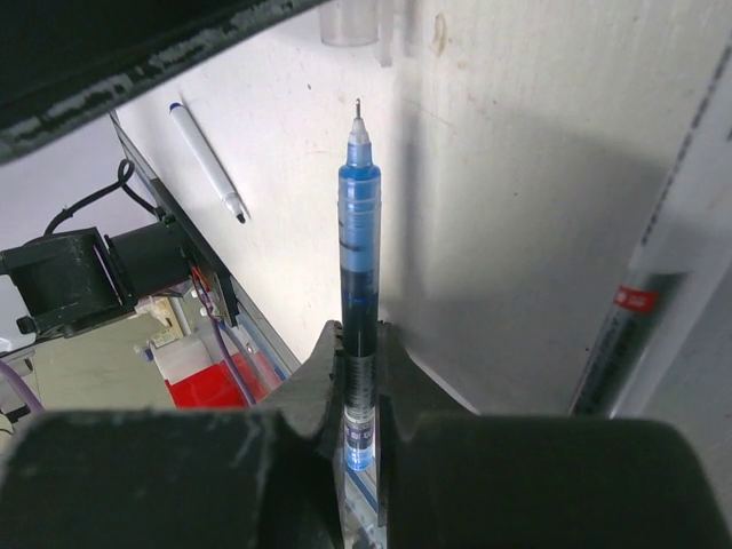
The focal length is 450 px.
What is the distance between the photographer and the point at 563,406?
94 millimetres

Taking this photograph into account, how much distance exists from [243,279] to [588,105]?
0.890 feet

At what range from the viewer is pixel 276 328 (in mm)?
283

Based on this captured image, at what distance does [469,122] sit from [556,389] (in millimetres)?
58

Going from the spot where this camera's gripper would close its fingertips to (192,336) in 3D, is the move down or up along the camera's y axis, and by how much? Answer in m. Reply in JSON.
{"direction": "down", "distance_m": 0.088}

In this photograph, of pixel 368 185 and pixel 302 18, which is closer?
pixel 368 185

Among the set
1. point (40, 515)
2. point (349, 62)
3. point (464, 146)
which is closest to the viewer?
point (40, 515)

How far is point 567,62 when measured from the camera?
65 millimetres

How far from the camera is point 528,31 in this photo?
2.69 inches

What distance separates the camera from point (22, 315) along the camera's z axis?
1.068 feet

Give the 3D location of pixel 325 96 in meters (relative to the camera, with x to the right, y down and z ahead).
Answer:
(-0.012, -0.051, 0.126)

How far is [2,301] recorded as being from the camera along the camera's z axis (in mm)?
320

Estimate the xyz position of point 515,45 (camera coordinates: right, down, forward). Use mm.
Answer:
(24, -37, 71)

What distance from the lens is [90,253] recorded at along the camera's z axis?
1.208ft

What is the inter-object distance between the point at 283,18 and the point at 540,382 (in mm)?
87

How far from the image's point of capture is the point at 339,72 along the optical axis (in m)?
0.115

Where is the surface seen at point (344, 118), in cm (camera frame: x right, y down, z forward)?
(-0.6, -4.4, 12.1)

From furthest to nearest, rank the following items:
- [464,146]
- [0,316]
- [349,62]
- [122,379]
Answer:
[122,379] > [0,316] > [349,62] > [464,146]

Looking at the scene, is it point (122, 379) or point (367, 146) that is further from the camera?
point (122, 379)

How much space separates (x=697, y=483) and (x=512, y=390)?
0.077 m

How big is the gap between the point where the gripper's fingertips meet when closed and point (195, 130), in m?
0.168

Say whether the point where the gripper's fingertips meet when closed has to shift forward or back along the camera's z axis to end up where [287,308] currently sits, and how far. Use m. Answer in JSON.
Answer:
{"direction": "forward", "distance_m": 0.093}

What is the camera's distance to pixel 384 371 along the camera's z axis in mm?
98

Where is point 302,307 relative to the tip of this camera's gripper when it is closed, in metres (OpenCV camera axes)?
(-0.031, -0.003, 0.070)

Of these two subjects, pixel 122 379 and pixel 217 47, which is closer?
pixel 217 47

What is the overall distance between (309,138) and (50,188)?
0.635 meters
